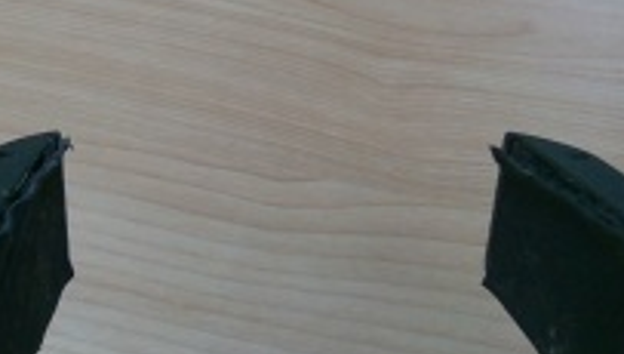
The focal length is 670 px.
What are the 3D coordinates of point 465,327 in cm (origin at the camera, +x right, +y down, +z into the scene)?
(3.9, 3.9, 18.3)

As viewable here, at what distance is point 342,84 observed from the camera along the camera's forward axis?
0.781 ft

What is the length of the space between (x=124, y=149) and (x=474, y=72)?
12.6cm

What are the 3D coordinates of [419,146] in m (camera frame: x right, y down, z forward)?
(0.034, -0.010, 0.222)

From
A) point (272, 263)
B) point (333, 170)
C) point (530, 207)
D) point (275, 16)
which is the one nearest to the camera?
point (530, 207)

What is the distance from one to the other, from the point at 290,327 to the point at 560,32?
16.1cm

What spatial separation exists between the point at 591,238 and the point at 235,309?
11.4cm

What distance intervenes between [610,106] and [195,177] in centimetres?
14.2

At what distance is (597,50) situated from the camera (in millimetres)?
257

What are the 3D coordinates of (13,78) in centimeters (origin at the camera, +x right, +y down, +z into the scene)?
(-10.8, -3.6, 22.9)

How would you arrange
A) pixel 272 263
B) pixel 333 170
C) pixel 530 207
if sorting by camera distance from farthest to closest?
pixel 333 170
pixel 272 263
pixel 530 207

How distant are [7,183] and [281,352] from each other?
0.355 ft

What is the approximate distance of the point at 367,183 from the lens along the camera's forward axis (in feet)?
0.693

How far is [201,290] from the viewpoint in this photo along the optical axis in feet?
0.601

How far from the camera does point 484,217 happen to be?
20.6 centimetres

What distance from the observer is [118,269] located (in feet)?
0.606

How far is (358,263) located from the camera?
192mm

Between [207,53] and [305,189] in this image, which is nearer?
[305,189]

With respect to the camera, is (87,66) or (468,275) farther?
(87,66)

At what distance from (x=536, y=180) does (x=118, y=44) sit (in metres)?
0.189

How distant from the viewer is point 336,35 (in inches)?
10.05

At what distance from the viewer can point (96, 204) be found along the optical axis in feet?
0.648

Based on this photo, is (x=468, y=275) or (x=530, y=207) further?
(x=468, y=275)
